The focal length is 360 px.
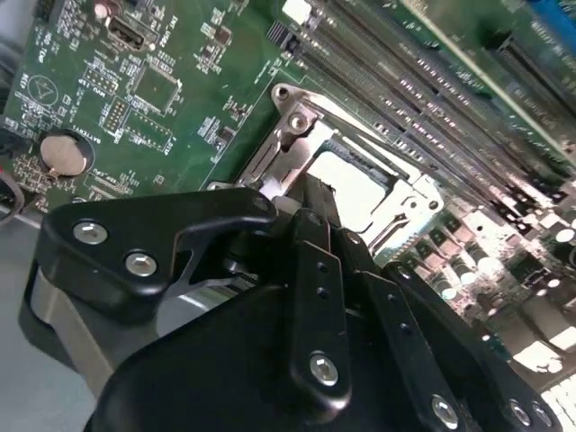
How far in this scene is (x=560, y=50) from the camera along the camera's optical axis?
0.493 feet

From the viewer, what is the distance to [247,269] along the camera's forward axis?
0.363 ft

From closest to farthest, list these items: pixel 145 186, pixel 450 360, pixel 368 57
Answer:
pixel 450 360 → pixel 368 57 → pixel 145 186

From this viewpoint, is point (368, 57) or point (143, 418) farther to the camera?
point (368, 57)

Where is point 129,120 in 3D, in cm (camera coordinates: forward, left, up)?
(16.2, 7.2, 4.3)

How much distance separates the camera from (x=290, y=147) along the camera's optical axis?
164mm

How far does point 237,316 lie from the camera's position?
0.07 metres

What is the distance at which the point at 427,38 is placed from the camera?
144mm

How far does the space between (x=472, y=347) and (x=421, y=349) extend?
0.078 feet

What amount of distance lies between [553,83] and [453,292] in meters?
0.12

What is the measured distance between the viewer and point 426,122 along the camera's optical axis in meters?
0.16

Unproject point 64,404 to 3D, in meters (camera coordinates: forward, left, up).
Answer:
(0.269, 0.170, -0.146)

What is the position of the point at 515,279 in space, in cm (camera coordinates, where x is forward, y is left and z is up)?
(21.1, -13.7, -3.9)

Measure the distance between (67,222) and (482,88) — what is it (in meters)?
0.16

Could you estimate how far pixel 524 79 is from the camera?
0.491 ft

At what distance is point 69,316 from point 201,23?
0.404 feet

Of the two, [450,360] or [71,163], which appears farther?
[71,163]

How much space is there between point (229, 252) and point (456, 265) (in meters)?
0.15

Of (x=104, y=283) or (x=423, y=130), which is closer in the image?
(x=104, y=283)

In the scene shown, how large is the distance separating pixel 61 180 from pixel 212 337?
0.498 ft

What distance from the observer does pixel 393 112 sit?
15.9cm

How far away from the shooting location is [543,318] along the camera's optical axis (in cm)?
20.5

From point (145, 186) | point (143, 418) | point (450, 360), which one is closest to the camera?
point (143, 418)
